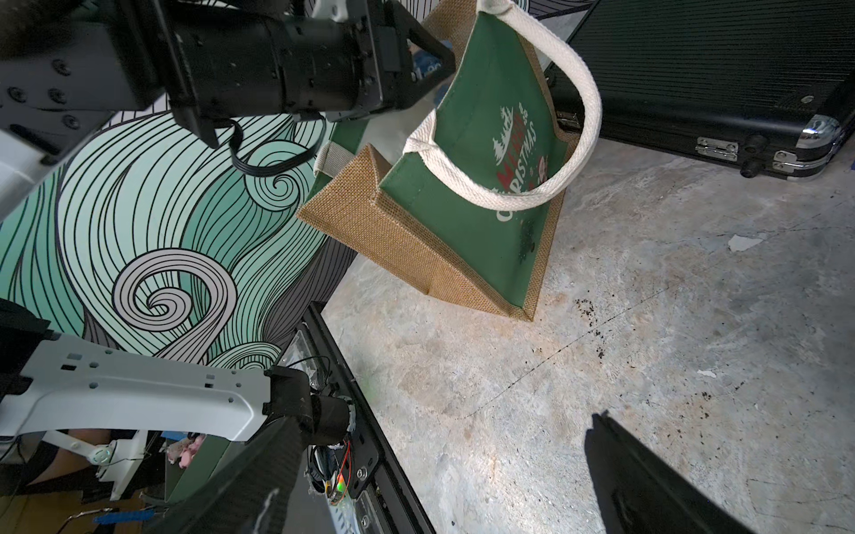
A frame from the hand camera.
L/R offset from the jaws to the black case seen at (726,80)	25.8 centimeters to the right
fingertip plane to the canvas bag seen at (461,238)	19.1 centimeters
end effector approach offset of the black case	24.8 centimeters
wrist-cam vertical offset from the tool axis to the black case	10.5 centimeters up
